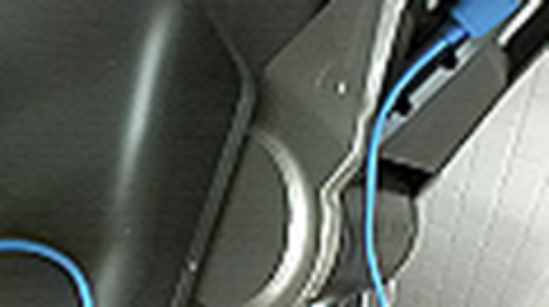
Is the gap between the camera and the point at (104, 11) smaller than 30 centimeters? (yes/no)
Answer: yes
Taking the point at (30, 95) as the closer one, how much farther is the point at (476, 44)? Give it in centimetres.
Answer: 3.4
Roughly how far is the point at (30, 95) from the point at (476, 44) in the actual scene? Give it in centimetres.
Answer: 20.4
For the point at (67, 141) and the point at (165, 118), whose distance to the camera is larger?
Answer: point at (165, 118)
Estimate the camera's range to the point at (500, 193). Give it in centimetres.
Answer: 103.9
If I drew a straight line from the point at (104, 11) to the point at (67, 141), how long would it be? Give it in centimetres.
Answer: 6.3
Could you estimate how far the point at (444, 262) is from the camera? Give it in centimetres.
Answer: 127.0
